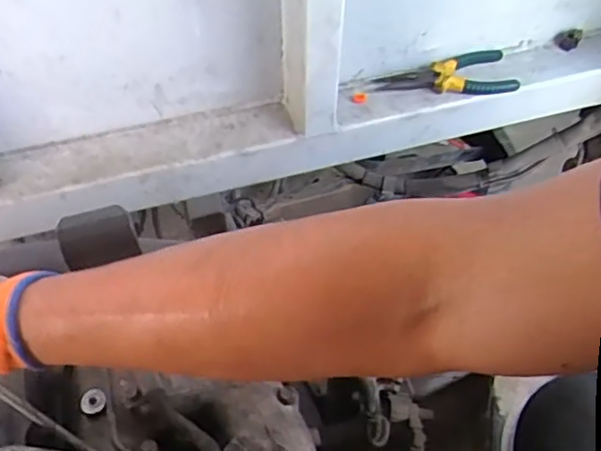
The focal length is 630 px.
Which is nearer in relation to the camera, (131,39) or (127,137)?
(131,39)

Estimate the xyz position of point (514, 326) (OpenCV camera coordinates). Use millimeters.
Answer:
(88, 41, 259)

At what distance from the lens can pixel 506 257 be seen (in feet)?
0.840

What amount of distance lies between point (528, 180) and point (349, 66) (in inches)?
16.12

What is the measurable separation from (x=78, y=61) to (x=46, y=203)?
173 mm

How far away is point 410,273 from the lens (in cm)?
27.1

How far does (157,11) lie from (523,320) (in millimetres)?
548

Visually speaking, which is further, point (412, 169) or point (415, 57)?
point (412, 169)

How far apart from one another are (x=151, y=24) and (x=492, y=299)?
0.546 metres

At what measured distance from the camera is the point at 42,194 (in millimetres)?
742

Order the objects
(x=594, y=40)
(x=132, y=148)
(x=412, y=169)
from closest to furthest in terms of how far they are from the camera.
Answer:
(x=132, y=148)
(x=594, y=40)
(x=412, y=169)

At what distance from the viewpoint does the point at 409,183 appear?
1.108m

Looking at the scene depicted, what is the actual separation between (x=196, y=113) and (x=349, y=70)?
20.6cm

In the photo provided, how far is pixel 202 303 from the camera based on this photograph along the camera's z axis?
0.967 feet

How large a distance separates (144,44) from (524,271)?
564 mm

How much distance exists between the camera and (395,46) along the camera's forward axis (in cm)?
80.3

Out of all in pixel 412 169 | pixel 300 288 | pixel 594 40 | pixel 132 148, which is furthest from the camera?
pixel 412 169

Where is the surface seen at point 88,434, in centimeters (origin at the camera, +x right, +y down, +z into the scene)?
(-19.2, 19.0, 57.4)

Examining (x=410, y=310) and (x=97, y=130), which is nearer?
(x=410, y=310)

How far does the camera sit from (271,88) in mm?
798

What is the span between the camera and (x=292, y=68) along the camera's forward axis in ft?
2.458

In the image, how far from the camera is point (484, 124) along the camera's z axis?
2.850ft

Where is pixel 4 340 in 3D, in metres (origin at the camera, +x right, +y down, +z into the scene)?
(-0.147, 0.057, 0.315)
